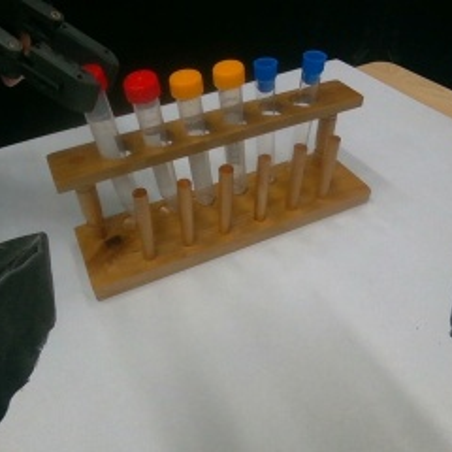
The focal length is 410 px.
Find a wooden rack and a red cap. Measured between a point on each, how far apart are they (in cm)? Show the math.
Wooden rack: pixel (140, 247), depth: about 30.5 cm
Red cap: pixel (140, 85), depth: about 24.1 cm
Offset in the image plane: about 10.0 cm
Depth offset = 30.5 - 24.1 = 6.4 cm
Straight-line distance = sqrt(offset in the image plane^2 + depth offset^2) = sqrt(10.0^2 + 6.4^2) = 11.9 cm
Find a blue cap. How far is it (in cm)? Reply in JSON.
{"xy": [264, 64], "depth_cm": 28.5}
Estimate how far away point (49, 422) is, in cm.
22.9
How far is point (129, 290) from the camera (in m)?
0.295
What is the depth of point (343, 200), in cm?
33.9
